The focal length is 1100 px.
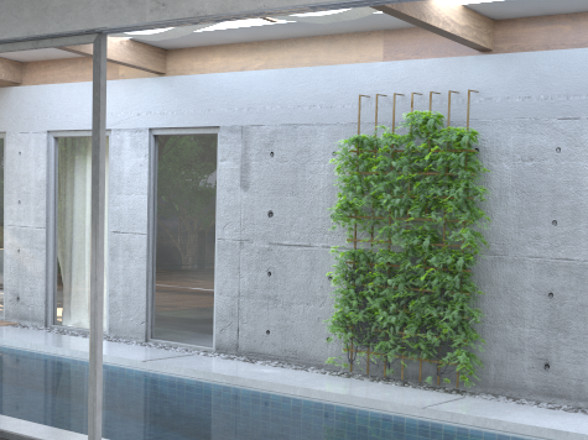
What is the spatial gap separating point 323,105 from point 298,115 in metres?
0.33

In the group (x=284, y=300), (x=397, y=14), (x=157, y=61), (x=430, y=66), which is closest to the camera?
(x=397, y=14)

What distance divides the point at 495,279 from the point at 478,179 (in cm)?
91

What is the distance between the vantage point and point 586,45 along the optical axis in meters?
9.41

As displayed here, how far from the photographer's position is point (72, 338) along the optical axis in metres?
7.15

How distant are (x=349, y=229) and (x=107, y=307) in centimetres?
389

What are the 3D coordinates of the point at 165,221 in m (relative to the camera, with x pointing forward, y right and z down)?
(12.63, -1.48, 0.03)

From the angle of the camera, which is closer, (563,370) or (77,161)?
(77,161)

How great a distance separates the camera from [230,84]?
11.9 m

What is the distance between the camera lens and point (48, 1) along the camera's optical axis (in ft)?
23.2

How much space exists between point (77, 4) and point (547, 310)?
4.89 meters

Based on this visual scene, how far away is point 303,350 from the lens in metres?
11.2

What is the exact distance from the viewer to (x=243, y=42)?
39.0 ft

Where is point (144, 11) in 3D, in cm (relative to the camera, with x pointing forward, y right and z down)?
(651, -87, -121)

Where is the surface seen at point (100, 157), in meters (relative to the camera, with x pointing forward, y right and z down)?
(6.97, -1.22, -0.39)

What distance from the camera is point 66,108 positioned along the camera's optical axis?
7.18 metres

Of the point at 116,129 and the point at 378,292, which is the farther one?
the point at 116,129

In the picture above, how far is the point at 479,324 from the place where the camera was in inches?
386

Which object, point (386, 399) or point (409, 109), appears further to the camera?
point (409, 109)

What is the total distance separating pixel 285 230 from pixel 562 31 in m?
3.49

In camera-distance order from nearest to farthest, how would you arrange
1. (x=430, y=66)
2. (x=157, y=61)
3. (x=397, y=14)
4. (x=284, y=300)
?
1. (x=397, y=14)
2. (x=430, y=66)
3. (x=284, y=300)
4. (x=157, y=61)

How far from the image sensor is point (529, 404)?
9.40 m

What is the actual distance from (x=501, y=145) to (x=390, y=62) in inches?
57.7
